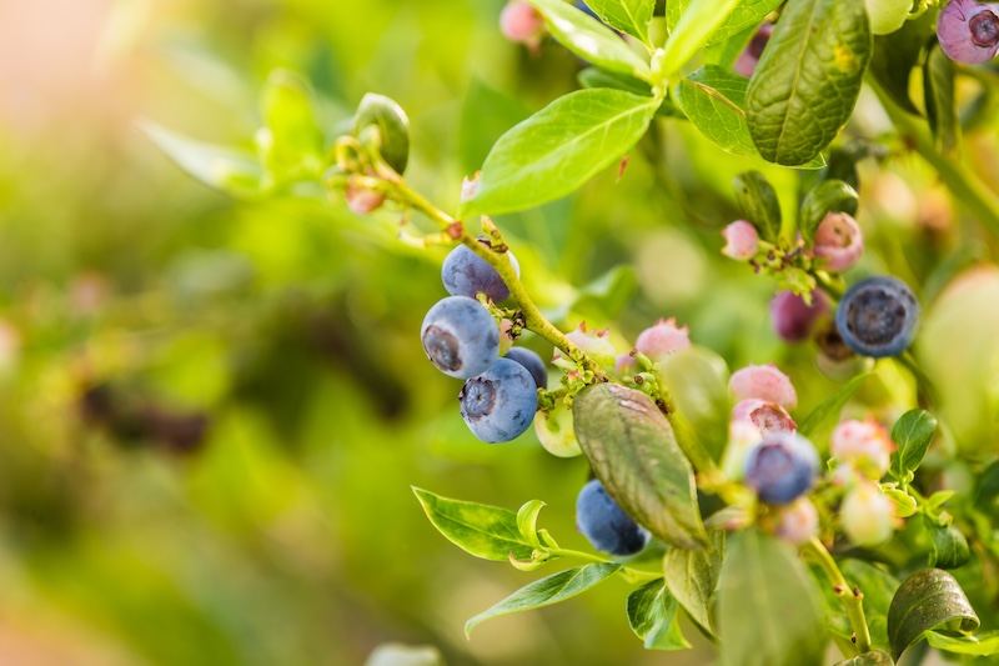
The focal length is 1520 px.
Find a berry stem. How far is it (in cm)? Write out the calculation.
Position in the image: (506, 276)
Endpoints: (401, 179), (603, 379)
Span in the image = sqrt((603 - 401)^2 + (379 - 179)^2) = 284 px
Real span ≈ 5.0 cm
Depth = focal length * real span / span in the image = 1520 * 5.0 / 284 = 26.8 cm
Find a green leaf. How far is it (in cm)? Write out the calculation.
Position in the image: (558, 148)
Endpoints: (461, 210), (651, 98)
Span in the image = sqrt((651 - 461)^2 + (210 - 98)^2) = 221 px
Real span ≈ 3.9 cm
Depth = focal length * real span / span in the image = 1520 * 3.9 / 221 = 26.8 cm
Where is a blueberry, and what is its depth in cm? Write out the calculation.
Position in the image: (500, 401)
Endpoints: (475, 435), (525, 367)
Span in the image = sqrt((525 - 475)^2 + (435 - 367)^2) = 84 px
Real span ≈ 1.5 cm
Depth = focal length * real span / span in the image = 1520 * 1.5 / 84 = 27.1 cm
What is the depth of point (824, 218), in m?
0.31
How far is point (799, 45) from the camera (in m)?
0.26
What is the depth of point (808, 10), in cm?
25.7
